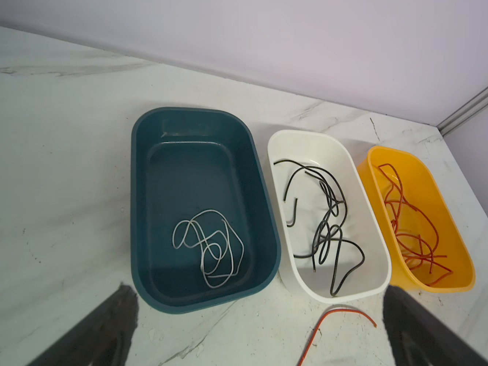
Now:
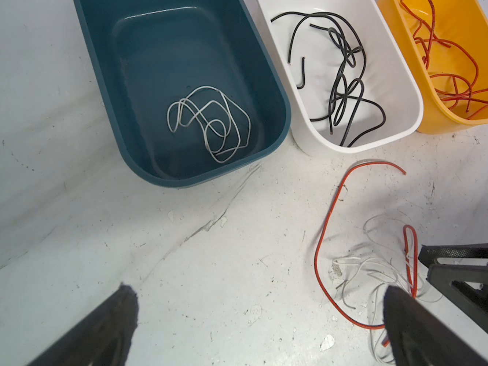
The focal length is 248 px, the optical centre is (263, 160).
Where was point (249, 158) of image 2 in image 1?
[238, 294]
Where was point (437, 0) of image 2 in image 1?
[403, 175]
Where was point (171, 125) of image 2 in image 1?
[174, 242]
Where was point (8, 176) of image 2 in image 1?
[15, 265]
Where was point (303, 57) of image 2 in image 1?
[296, 198]
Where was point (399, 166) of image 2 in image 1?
[370, 317]
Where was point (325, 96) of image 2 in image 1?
[311, 235]
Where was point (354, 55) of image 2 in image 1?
[338, 205]
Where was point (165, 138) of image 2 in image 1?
[166, 252]
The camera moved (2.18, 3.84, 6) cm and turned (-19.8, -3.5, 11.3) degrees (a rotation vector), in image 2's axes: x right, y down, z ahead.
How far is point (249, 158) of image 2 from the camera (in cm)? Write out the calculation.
Match in image 1: (238, 294)
Lens distortion: small, but non-square pixels can throw off triangulation
Estimated depth ≈ 22.9 cm
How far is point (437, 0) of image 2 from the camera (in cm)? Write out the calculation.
Match in image 1: (403, 175)
Lens distortion: small, but non-square pixels can throw off triangulation
Estimated depth ≈ 42.3 cm
